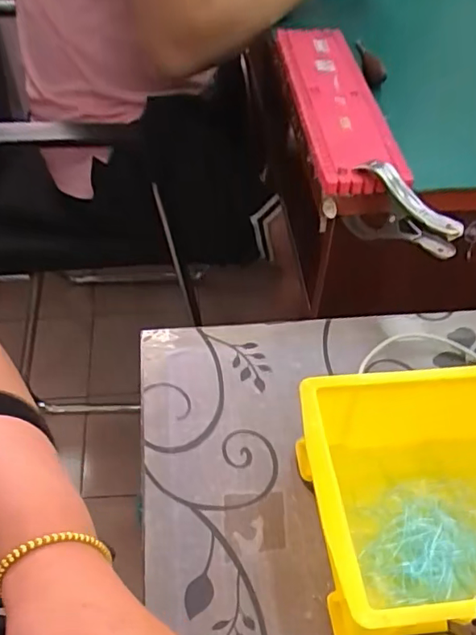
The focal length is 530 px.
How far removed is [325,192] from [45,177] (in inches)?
23.70

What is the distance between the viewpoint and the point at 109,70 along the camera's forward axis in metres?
0.94

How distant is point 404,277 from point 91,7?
578mm

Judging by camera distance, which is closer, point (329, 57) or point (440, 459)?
point (440, 459)

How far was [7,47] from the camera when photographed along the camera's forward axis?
4.613 feet

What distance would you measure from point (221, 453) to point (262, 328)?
146 millimetres

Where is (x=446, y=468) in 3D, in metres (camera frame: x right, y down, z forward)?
(0.173, 0.127, 0.422)

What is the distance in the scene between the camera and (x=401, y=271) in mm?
841

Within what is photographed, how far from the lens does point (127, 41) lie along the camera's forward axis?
0.91 meters

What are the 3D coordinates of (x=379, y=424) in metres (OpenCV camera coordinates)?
(0.109, 0.085, 0.401)

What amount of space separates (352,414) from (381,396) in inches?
0.95

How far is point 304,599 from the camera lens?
31.9 centimetres

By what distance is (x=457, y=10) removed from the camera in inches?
41.54

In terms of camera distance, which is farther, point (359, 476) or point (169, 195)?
point (169, 195)

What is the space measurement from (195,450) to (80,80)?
29.52 inches

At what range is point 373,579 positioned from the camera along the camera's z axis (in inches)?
12.65

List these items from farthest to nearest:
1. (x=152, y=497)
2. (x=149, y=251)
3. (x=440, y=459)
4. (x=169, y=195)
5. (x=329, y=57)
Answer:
(x=149, y=251) > (x=169, y=195) > (x=329, y=57) > (x=440, y=459) > (x=152, y=497)

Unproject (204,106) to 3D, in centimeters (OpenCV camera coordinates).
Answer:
(-5.6, -30.9, 102.3)

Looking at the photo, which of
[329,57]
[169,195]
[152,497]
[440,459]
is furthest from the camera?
[169,195]

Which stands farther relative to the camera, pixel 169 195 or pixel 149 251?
pixel 149 251

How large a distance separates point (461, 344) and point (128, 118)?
696 mm

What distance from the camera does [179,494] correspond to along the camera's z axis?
15.07 inches

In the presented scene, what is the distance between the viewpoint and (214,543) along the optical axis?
1.148 ft
